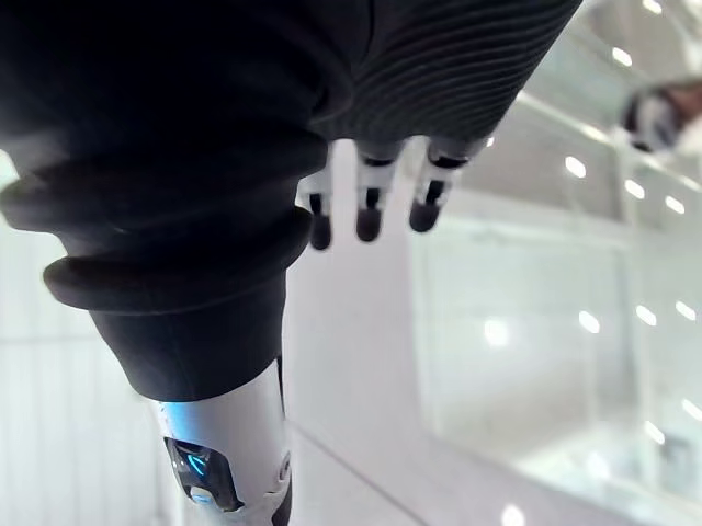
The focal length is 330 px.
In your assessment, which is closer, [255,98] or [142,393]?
[255,98]

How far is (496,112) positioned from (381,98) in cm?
2.8

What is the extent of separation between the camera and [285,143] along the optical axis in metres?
0.05

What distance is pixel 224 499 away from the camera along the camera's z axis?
0.270 feet

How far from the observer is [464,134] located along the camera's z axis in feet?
0.25

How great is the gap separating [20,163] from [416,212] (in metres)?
0.13

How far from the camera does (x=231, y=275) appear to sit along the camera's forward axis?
51mm

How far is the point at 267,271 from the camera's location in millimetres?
55

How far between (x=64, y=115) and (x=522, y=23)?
0.254 ft

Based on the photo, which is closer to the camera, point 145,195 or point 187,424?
point 145,195

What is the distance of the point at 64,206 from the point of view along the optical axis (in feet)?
0.14

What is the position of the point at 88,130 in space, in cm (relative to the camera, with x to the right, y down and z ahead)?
(-2.9, -1.6, 3.7)

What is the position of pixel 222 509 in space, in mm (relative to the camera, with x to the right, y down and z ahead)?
(-31, 59, 83)

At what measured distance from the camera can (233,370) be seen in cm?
6.7

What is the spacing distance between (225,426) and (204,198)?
0.178ft

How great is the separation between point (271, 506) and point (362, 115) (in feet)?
0.33

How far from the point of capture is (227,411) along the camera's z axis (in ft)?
0.24

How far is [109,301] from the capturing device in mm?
50

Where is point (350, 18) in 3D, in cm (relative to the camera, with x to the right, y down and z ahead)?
(0.1, -3.3, 4.2)

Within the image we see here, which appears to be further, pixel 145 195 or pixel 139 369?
pixel 139 369
